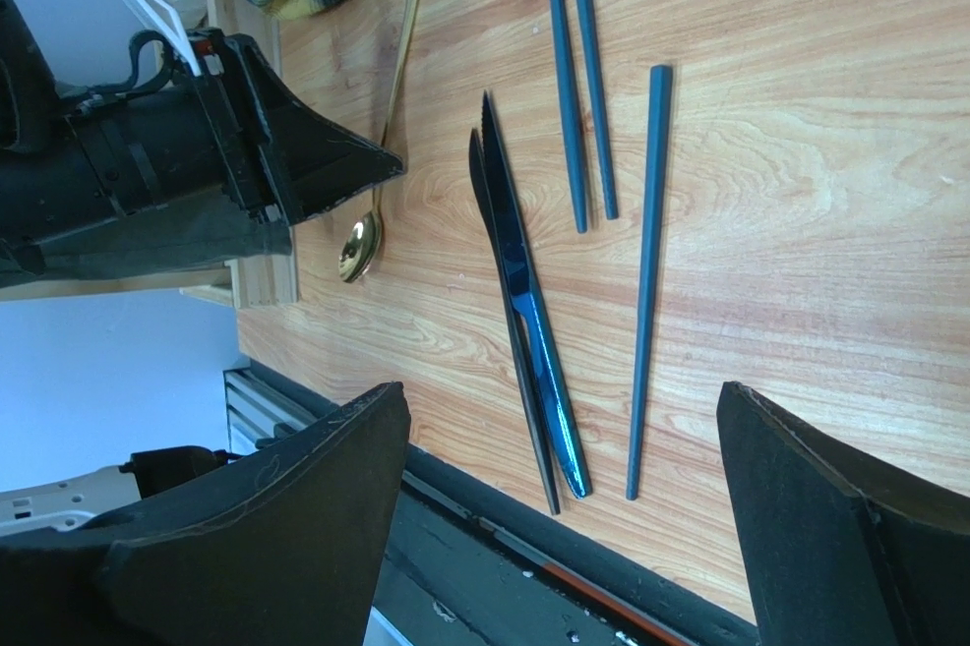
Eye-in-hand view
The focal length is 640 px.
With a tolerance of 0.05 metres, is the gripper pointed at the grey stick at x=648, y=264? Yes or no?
no
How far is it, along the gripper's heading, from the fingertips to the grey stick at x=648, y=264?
106 millimetres.
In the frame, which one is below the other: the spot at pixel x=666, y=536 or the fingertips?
The spot at pixel x=666, y=536 appears below the fingertips in the frame.
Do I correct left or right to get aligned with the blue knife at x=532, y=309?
I'd say left.
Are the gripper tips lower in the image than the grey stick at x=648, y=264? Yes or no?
Yes.
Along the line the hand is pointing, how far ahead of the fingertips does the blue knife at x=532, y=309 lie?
Something like 129 millimetres.
